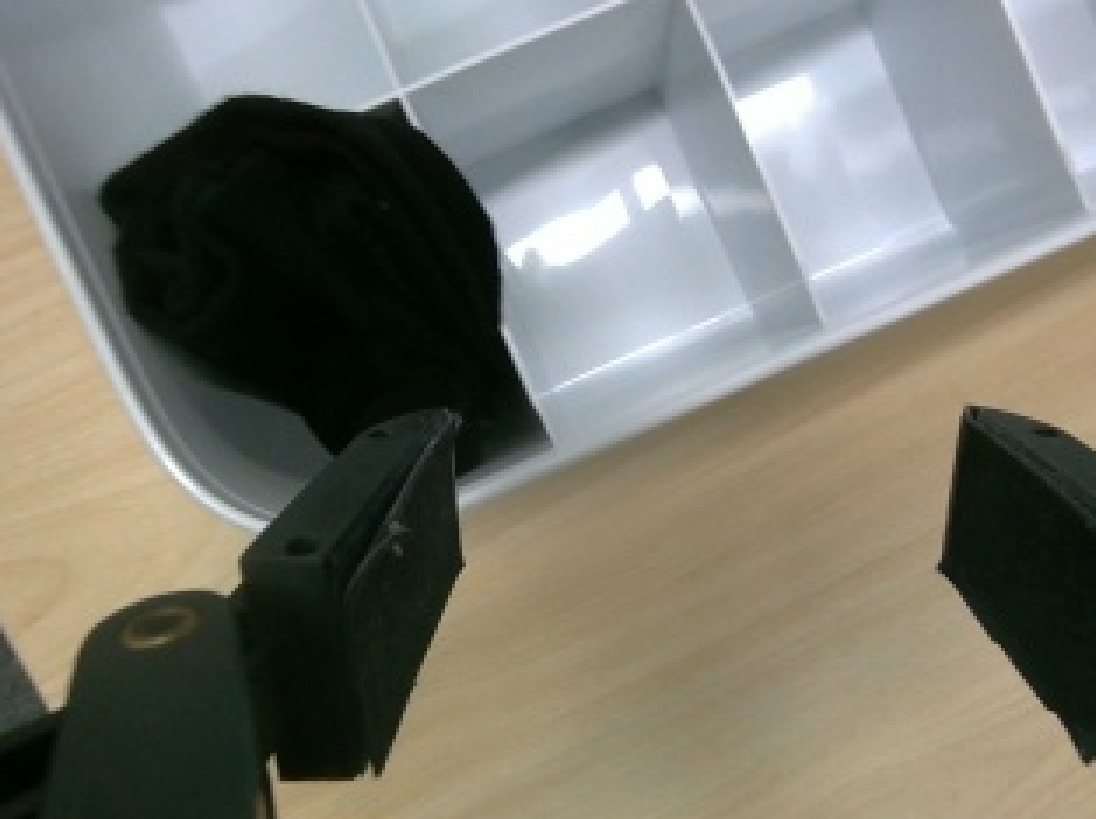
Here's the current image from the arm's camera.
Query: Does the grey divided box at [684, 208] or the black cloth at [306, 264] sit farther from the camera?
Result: The grey divided box.
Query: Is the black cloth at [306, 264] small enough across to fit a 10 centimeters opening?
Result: Yes.
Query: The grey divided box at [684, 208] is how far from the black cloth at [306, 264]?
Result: 107 millimeters.
